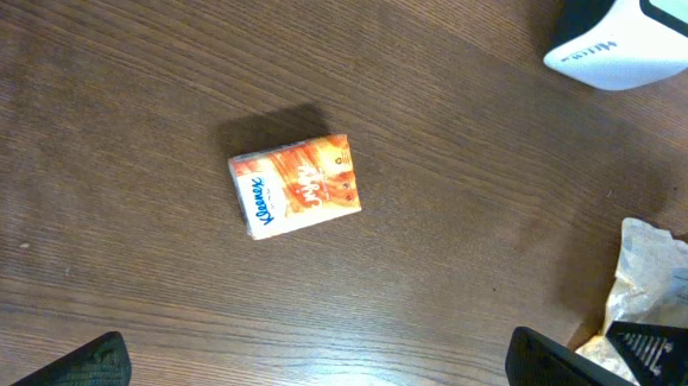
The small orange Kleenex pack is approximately 5.1 cm in width.
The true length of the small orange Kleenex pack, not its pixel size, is 7.5 cm.
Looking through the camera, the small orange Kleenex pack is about 24.1 cm away.
